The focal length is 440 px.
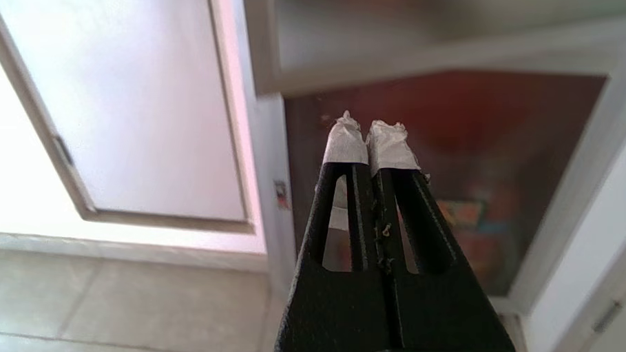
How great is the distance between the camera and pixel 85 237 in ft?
4.922

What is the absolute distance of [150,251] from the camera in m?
1.485

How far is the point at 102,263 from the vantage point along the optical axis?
4.982ft

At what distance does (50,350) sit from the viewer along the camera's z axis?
131.4cm

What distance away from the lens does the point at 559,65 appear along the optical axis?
696 mm

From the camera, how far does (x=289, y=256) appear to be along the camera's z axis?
1.129 meters
